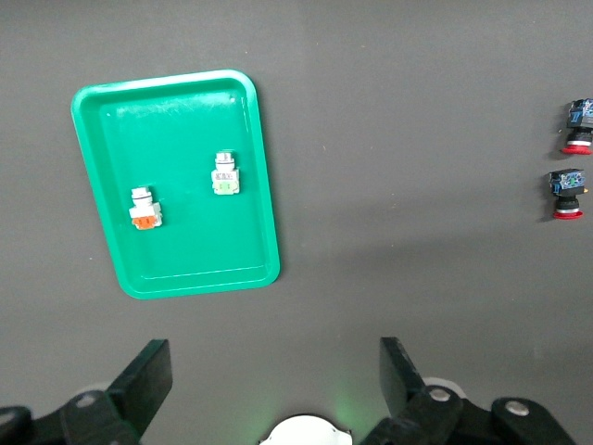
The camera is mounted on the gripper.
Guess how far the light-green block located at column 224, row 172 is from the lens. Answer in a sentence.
The light-green block located at column 224, row 172 lies at roughly 20.8 inches from the camera.

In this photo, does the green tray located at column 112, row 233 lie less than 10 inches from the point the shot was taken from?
no

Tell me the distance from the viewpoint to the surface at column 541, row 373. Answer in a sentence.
The camera's distance to the surface at column 541, row 373 comes out to 26.6 inches.

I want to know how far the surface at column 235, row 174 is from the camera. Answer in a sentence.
Judging by eye, the surface at column 235, row 174 is 20.9 inches from the camera.

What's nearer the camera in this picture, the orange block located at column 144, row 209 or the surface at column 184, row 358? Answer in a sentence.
Weighing the orange block located at column 144, row 209 against the surface at column 184, row 358 for camera distance, the nearer is the orange block located at column 144, row 209.

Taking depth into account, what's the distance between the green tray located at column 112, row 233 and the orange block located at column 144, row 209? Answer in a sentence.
The distance separating the green tray located at column 112, row 233 and the orange block located at column 144, row 209 is roughly 2.6 inches.

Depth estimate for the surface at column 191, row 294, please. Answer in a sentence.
The surface at column 191, row 294 is at a depth of 24.3 inches.

